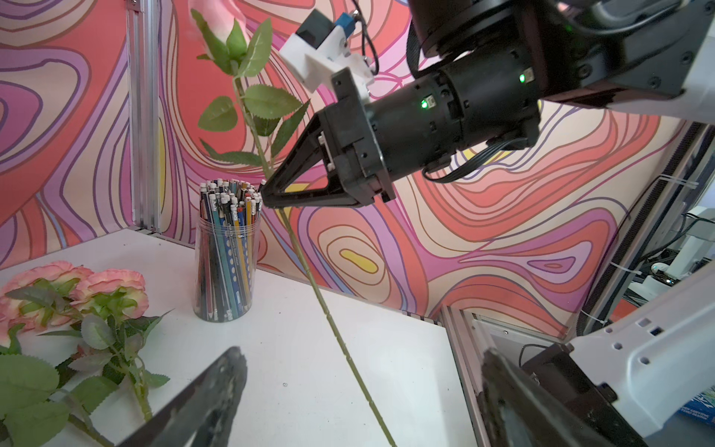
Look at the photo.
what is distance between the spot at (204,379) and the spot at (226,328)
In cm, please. 34.6cm
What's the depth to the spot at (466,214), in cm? 51.2cm
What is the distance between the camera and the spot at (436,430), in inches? 12.3in
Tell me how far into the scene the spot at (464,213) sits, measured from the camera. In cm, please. 51.2cm
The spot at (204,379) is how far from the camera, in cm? 7.8cm
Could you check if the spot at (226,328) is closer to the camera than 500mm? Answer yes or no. yes
